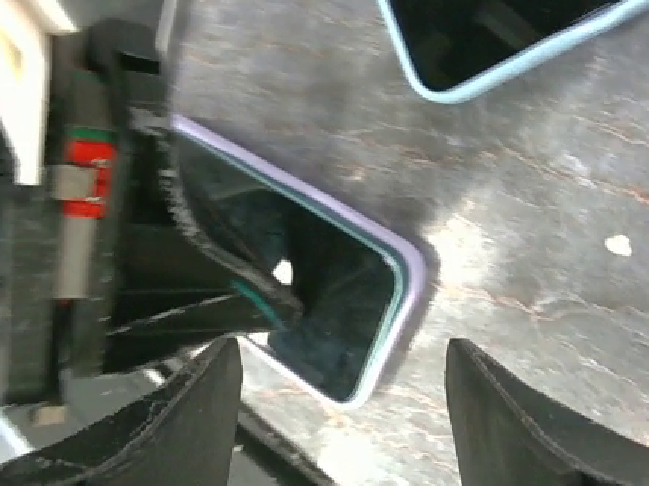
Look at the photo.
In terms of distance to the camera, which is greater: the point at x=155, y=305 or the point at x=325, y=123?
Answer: the point at x=325, y=123
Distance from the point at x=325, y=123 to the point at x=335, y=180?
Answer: approximately 0.9 in
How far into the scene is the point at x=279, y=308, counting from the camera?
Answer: approximately 8.8 in
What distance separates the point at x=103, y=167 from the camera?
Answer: approximately 5.1 in
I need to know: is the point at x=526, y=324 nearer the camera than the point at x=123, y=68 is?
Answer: no
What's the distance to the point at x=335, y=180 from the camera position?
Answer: approximately 9.5 in
